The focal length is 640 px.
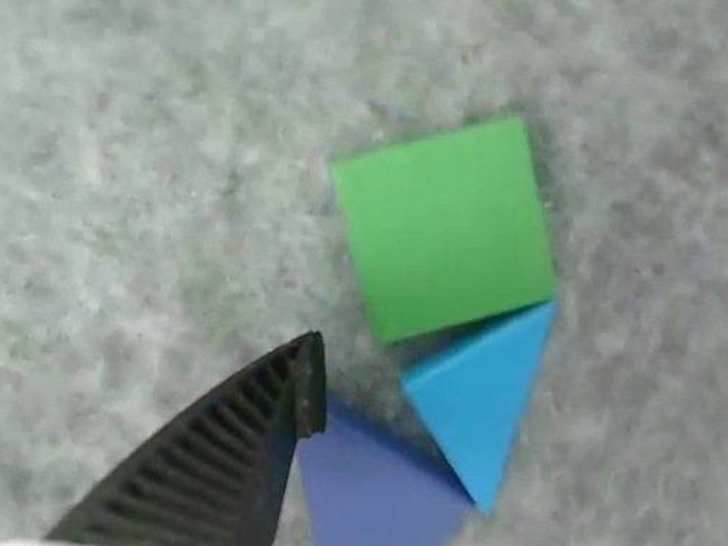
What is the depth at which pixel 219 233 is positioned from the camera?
0.404ft

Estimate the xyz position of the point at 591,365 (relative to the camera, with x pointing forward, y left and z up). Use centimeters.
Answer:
(13.9, -4.9, -2.0)

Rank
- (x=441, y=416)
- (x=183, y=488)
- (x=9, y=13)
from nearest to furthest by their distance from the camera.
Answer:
1. (x=183, y=488)
2. (x=9, y=13)
3. (x=441, y=416)

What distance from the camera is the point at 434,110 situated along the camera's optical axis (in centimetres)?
12.1

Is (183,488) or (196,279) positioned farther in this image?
(196,279)

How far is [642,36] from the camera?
4.77 inches

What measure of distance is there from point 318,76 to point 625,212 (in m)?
0.067

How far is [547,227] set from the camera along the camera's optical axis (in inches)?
5.12

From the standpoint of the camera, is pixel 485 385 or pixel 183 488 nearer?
pixel 183 488

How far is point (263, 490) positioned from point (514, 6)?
0.308ft

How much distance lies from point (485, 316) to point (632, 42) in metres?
0.060

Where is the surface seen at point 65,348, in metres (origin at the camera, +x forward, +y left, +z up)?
(0.126, 0.057, -0.014)

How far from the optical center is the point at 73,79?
11.3 cm

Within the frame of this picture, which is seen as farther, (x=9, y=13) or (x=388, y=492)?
(x=388, y=492)

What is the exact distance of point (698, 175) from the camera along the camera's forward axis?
13.0cm

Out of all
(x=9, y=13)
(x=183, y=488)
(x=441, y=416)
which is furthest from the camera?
(x=441, y=416)

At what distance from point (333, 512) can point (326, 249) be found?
54 millimetres

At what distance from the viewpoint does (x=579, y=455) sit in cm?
14.5

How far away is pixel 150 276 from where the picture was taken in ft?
0.406

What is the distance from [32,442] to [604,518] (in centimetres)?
12.5

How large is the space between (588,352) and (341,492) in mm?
60

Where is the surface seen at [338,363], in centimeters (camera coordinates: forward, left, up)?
(13.3, 0.5, -1.9)

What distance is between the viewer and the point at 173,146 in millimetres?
118
